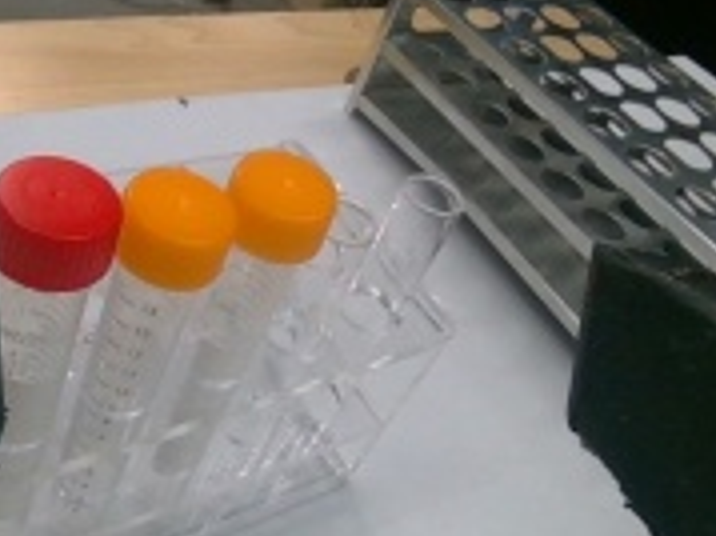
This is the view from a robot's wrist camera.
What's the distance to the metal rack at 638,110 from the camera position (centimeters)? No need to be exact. 36 centimeters
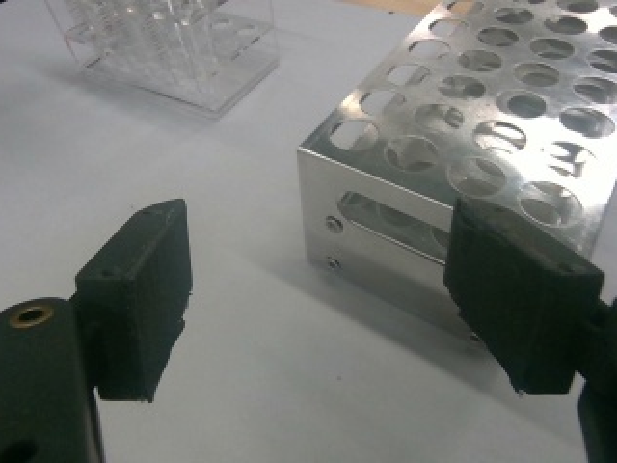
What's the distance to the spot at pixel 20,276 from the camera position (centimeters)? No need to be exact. 22 centimeters
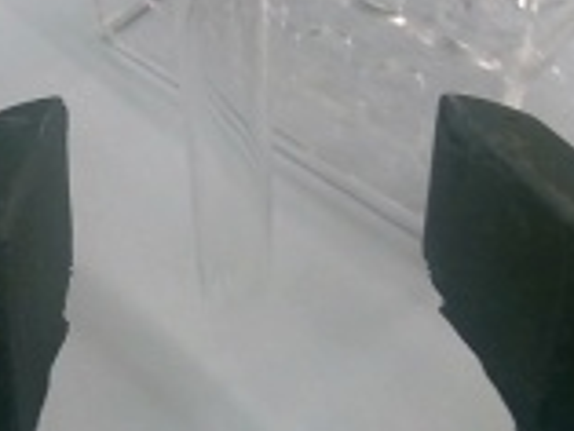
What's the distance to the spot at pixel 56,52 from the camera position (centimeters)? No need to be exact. 28 centimeters
